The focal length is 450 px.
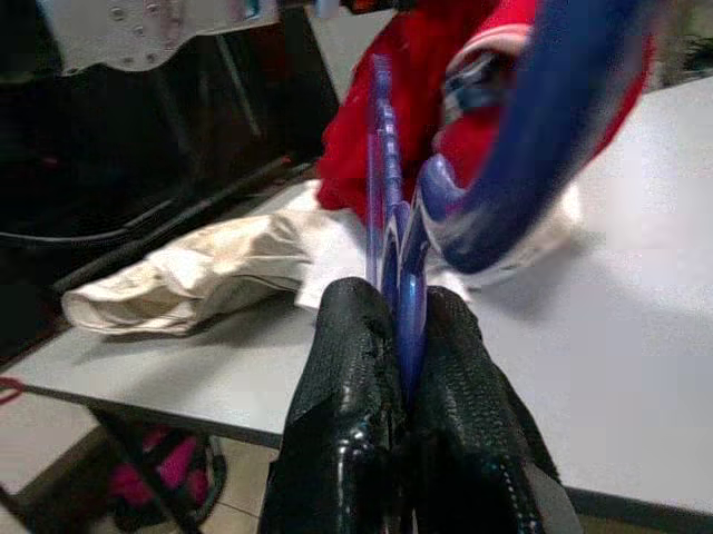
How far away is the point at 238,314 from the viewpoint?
465mm

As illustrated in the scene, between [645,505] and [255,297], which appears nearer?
[645,505]

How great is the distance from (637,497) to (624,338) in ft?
0.309

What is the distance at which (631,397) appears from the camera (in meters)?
0.208

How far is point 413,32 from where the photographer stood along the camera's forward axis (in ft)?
0.905

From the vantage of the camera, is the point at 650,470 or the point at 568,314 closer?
the point at 650,470

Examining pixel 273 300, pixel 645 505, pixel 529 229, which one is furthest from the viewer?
pixel 273 300

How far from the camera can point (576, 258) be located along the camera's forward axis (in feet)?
1.076

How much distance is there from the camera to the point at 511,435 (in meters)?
0.057

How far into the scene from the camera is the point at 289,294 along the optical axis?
463 millimetres

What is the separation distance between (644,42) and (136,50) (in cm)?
25.0

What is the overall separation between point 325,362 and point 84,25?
23.1 centimetres

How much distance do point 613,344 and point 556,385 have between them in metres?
0.043

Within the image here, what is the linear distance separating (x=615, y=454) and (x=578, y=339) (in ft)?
0.253

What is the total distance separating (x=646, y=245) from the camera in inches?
12.29

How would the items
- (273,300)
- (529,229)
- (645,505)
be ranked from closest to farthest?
(529,229) → (645,505) → (273,300)

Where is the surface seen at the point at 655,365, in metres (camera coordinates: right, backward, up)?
(0.149, -0.219, -0.050)

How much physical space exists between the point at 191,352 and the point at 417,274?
40.3 centimetres

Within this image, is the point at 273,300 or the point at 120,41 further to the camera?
the point at 273,300

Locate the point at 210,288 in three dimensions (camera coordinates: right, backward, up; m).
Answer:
(-0.149, -0.451, -0.025)

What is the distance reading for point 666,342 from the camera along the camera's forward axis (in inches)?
8.98

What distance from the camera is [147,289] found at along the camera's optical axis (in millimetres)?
526

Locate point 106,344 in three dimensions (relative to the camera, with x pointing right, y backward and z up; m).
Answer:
(-0.300, -0.531, -0.096)
